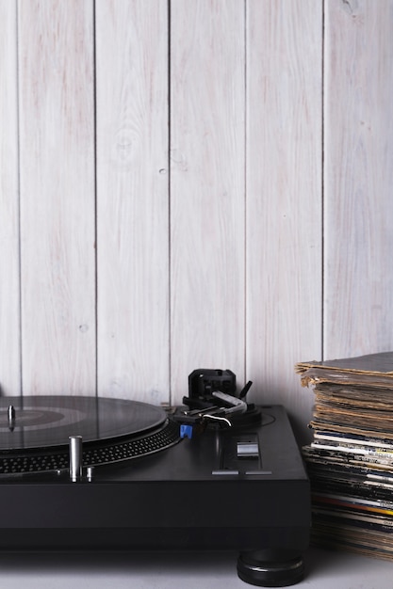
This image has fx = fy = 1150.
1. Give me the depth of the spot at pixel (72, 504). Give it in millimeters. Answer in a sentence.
The spot at pixel (72, 504) sits 963 millimeters from the camera.
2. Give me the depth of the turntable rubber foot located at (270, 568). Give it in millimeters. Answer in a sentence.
The turntable rubber foot located at (270, 568) sits 991 millimeters from the camera.
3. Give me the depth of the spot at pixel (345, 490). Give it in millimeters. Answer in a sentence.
The spot at pixel (345, 490) sits 1088 millimeters from the camera.
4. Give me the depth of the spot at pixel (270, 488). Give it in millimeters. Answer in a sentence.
The spot at pixel (270, 488) sits 964 millimeters from the camera.
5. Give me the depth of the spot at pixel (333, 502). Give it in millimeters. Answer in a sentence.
The spot at pixel (333, 502) sits 1096 millimeters from the camera.
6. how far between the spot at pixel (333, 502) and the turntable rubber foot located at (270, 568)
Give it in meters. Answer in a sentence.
The estimated distance from the turntable rubber foot located at (270, 568) to the spot at pixel (333, 502) is 0.130 meters.
